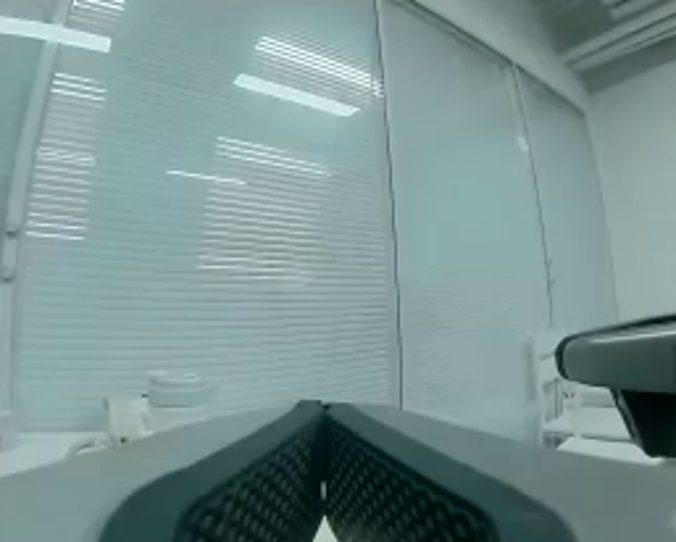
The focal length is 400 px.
Question: For this image, is the bottle at column 177, row 393 less than 0.92 m away from the camera? Reply YES or NO.
Answer: YES.

Question: please estimate depth for point column 637, row 40
In m, please. Reply in plain English.
Answer: Looks like 2.18 m.

Question: Give the 3D distance separating point column 551, row 9 and the bottle at column 177, row 393. In m, please. Reply in plain English.
Answer: About 3.64 m, straight-line.

Question: What's the spatial distance between point column 64, row 177 and point column 637, row 40, in m? Reply in plain English.
Answer: 3.42 m or so.

Question: Range to point column 551, row 9, in m? Reply in plain English.
Answer: I'd estimate 2.59 m.

